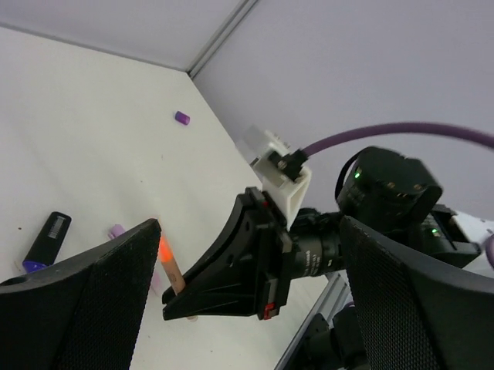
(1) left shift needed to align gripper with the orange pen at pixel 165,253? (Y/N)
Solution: Y.
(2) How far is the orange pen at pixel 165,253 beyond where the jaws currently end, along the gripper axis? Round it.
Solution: Approximately 0.03 meters.
